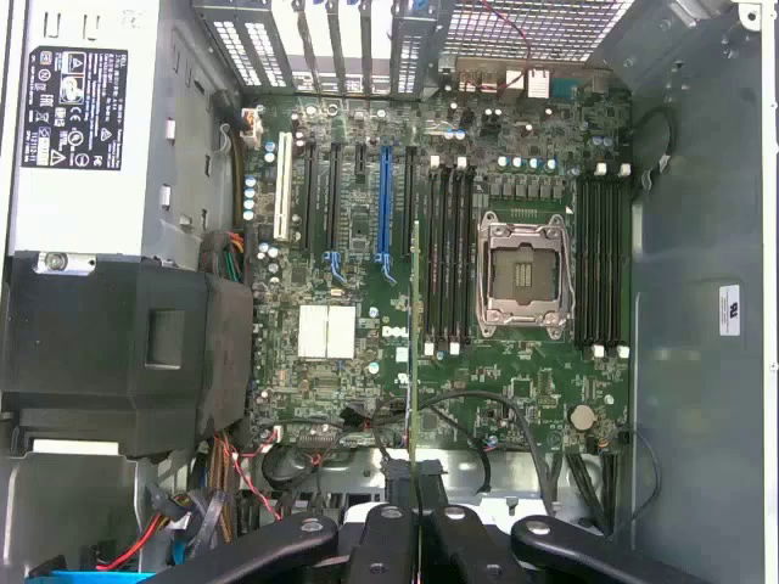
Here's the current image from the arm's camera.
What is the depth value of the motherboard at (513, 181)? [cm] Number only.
40.0
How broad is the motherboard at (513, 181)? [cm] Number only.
30.8
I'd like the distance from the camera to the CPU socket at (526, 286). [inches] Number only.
15.4
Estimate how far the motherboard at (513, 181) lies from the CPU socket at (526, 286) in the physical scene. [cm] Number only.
8.8
